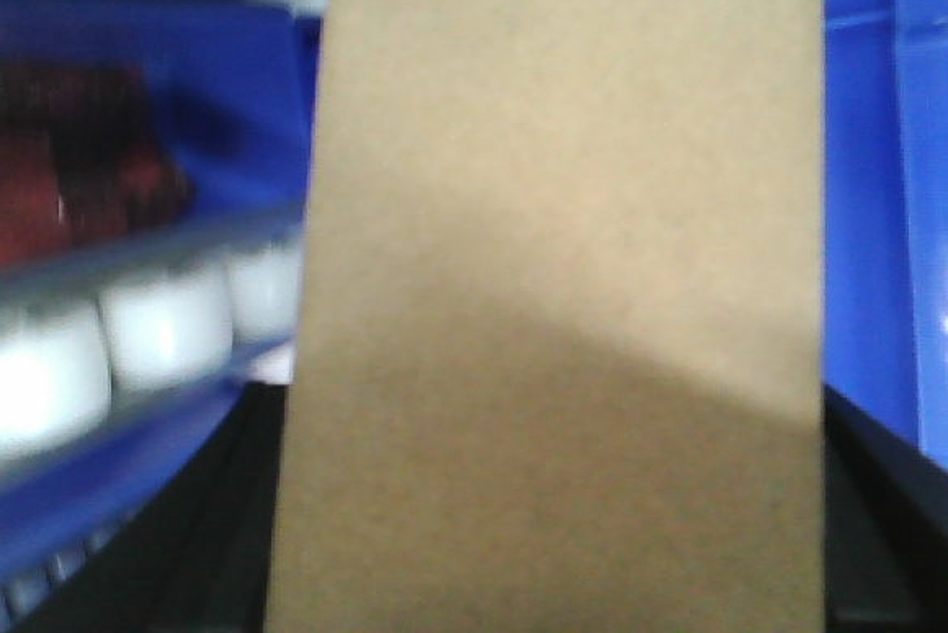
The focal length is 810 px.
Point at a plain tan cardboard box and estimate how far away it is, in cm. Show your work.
Position in the image: (561, 242)
Edges: (306, 240), (821, 240)
Span in pixels = 821 - 306 = 515 px
Physical span ≈ 5.3 cm
Distance from the camera = focal length · physical span / span in pixels = 810 · 5.3 / 515 = 8.3 cm
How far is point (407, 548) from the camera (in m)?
0.081
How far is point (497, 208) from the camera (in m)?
0.080
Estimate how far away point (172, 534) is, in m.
0.079
